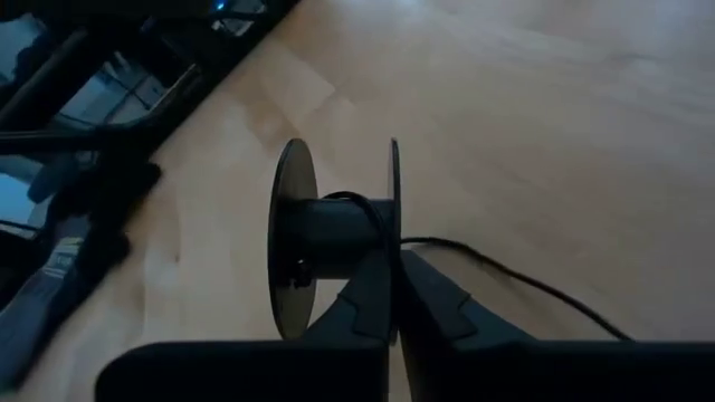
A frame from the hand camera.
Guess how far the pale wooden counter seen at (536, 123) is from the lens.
15.3 centimetres.

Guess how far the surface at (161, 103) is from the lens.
48.2 centimetres.

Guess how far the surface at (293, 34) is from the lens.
38.0 centimetres.

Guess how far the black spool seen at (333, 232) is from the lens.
11.1 centimetres.

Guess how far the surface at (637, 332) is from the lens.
10.0 centimetres.

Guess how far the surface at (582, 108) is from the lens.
14.5 centimetres.

